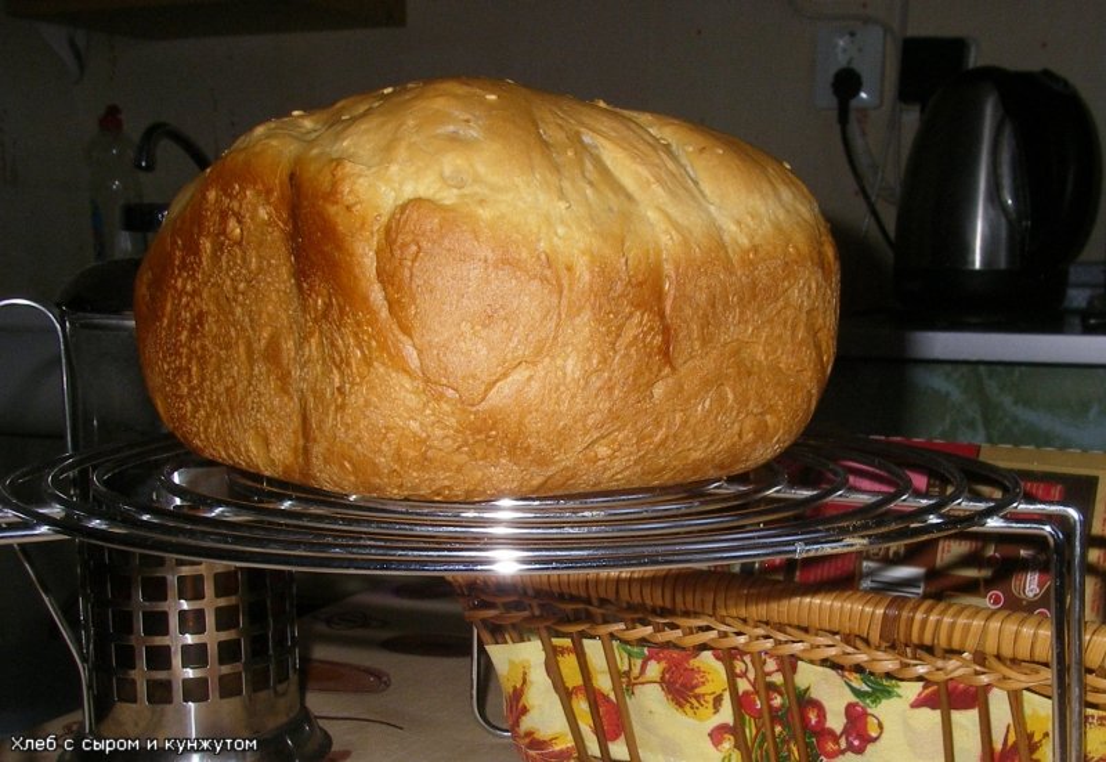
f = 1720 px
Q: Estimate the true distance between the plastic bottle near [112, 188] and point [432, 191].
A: 95.6 cm
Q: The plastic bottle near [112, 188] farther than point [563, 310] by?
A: 88.4 cm
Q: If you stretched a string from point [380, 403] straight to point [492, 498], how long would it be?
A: 5.6 cm
